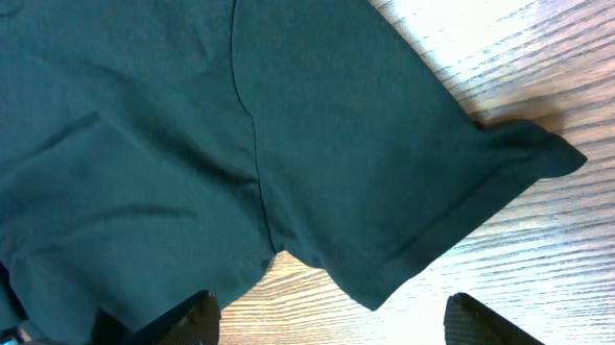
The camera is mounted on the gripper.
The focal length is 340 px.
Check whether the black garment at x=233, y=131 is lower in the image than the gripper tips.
no
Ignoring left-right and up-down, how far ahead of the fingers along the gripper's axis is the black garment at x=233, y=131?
5.2 inches
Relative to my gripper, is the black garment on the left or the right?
left
